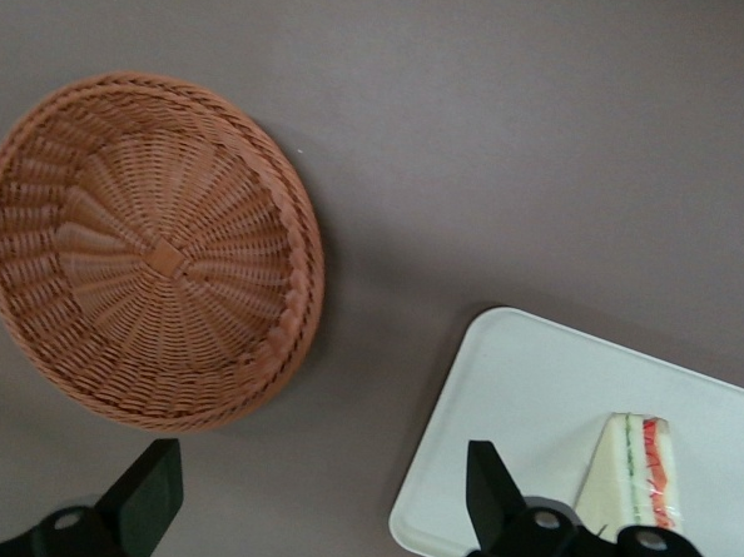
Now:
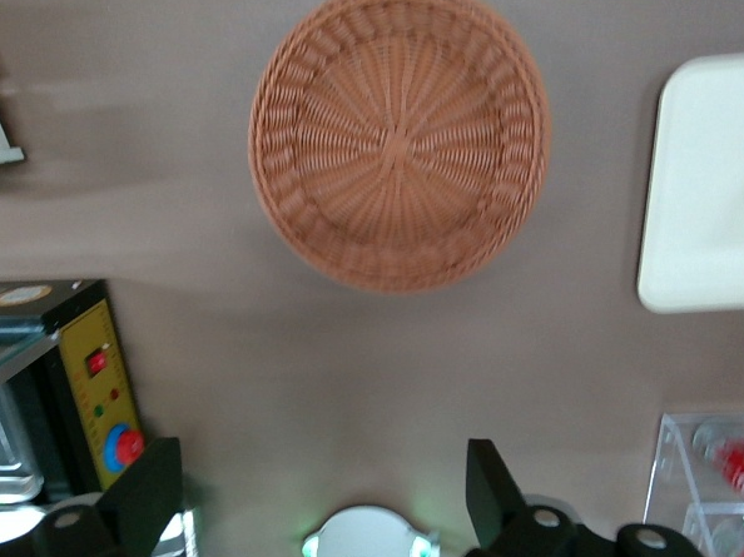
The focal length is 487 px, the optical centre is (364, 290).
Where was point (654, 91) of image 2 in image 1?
[467, 318]
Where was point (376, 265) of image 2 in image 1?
[100, 376]
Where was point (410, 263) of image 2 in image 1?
[140, 389]
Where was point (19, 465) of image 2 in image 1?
out of view
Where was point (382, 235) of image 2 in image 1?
[128, 344]
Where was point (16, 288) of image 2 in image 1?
out of view
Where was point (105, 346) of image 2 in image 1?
out of view
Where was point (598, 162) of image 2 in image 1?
[388, 364]
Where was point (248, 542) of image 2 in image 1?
out of view
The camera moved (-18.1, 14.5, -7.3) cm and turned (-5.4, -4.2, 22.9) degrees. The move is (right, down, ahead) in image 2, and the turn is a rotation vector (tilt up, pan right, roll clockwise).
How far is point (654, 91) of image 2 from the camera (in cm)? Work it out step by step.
In image 1: (467, 318)
Lens distortion: small
Without the rotation = (467, 318) rotated by (5.4, 4.2, -22.9) degrees = (498, 223)
Shift in x = 498 − 654 = -156 px
Pixels from centre = 498 − 364 = 134 px
Depth = (focal length × move right − pixels from centre × move ahead) / shift = (487 × (-18.1) − 134 × (-7.3)) / (-156) = (-8814.7 − (-978.2)) / (-156) = -7836.5 / (-156) = 50.2 cm
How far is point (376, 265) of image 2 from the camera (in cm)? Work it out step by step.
In image 1: (100, 376)
Lens distortion: small
Without the rotation = (100, 376) rotated by (5.4, 4.2, -22.9) degrees = (190, 412)
Shift in x = 190 − 376 = -186 px
Pixels from centre = 190 − 364 = -174 px
Depth = (focal length × move right − pixels from centre × move ahead) / shift = (487 × (-18.1) − (-174) × (-7.3)) / (-186) = (-8814.7 − 1270.2) / (-186) = -10084.9 / (-186) = 54.2 cm
